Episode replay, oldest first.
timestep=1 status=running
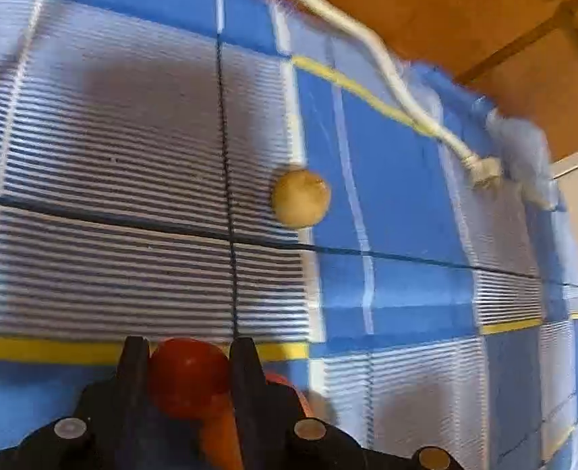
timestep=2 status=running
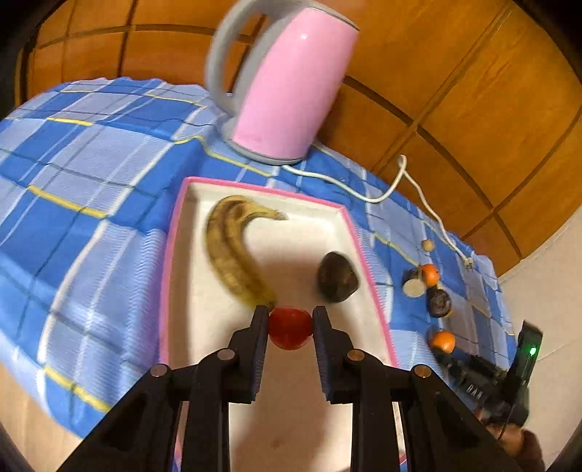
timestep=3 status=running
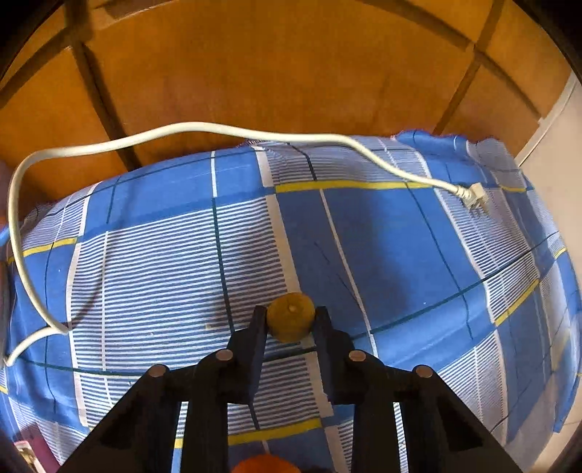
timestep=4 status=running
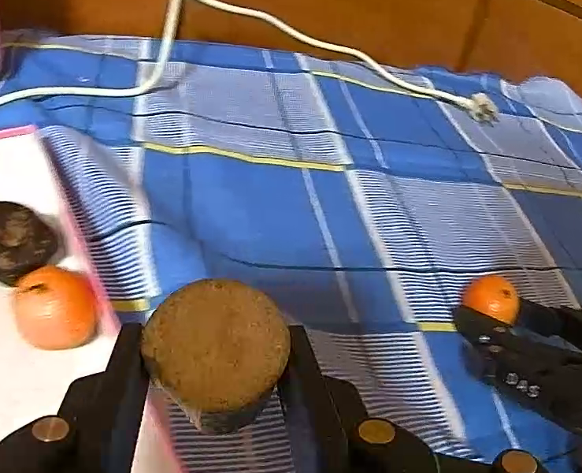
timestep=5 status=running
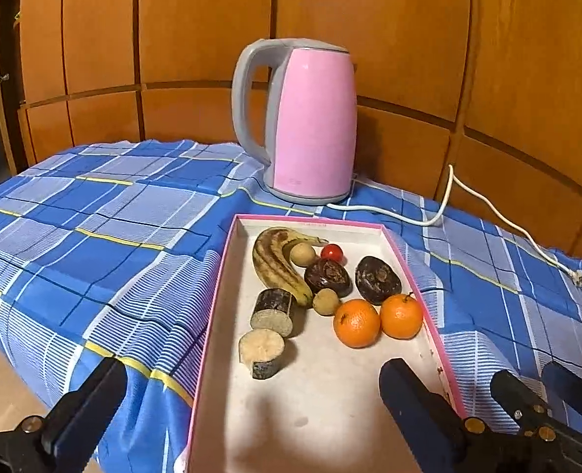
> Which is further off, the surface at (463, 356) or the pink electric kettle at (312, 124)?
I'd go with the pink electric kettle at (312, 124).
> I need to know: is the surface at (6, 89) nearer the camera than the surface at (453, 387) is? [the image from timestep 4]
No.
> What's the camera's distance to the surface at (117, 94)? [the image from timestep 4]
Depth: 37.9 cm.
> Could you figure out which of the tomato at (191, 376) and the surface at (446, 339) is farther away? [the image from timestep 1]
That would be the surface at (446, 339).
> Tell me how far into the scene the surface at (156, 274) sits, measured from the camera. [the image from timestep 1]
Looks like 14.0 cm.
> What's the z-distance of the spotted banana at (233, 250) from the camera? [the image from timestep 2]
It's roughly 17.0 cm from the lens.
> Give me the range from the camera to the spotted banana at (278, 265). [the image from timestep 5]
It's about 28.0 cm away.
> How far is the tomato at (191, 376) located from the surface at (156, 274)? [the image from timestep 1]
My estimate is 4.3 cm.
